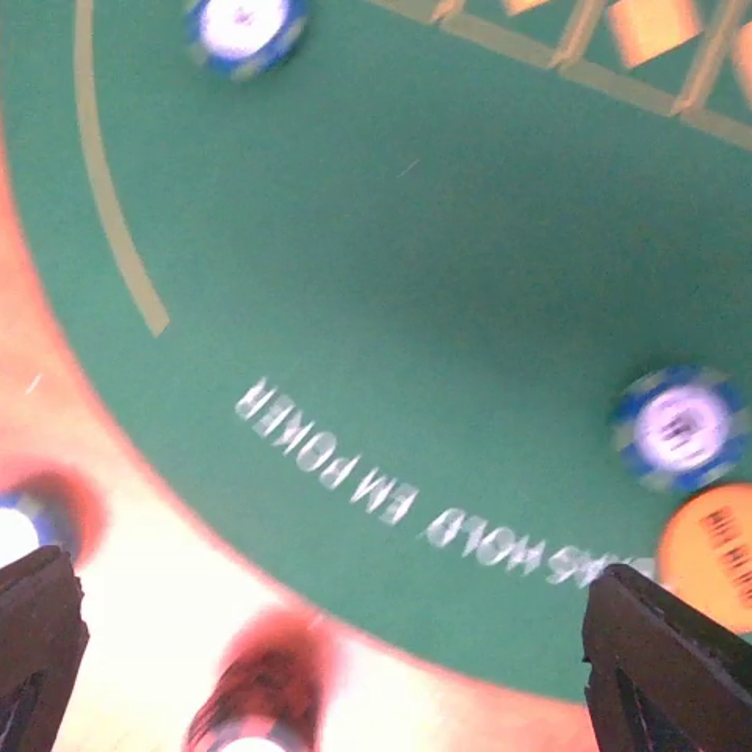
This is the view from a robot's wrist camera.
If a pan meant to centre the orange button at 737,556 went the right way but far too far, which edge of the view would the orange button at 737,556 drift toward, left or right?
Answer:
Left.
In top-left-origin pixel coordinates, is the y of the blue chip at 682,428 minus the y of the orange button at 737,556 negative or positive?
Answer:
Negative.
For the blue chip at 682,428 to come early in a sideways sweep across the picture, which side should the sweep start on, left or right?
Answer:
Right.
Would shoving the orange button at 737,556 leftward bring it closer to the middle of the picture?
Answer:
Yes.
